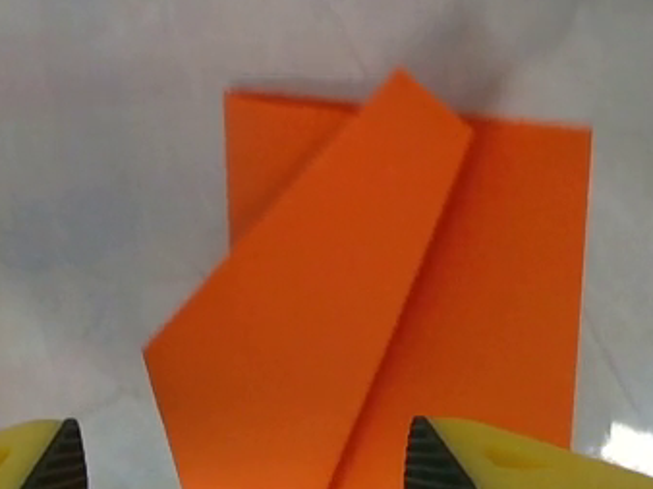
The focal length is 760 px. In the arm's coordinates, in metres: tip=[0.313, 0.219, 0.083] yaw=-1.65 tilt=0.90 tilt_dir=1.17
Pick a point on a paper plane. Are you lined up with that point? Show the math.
Paper plane: pixel (397, 323)
Where the gripper would land if it went straight down: (551, 307)
Gap right in the picture ≈ -0.033 m
Gap up in the picture ≈ -0.014 m
Picture right, in the arm's axes = (cos(yaw), sin(yaw)) = (cos(-1.65), sin(-1.65)) = (-0.079, -0.997)
Picture up, in the arm's axes = (-sin(yaw), cos(yaw)) = (0.997, -0.079)
Move = gap right × picture right + gap up × picture up = -0.033 × (-0.079, -0.997) + (-0.014) × (0.997, -0.079) = (-0.011, 0.034) m
New position = tip + move = (0.313, 0.219) + (-0.011, 0.034) = (0.302, 0.253) m
Distance to move = √((-0.011)² + 0.034²) = 0.036 m
Lined up (within 0.02 m)? 0.036 ≥ 0.02, so no
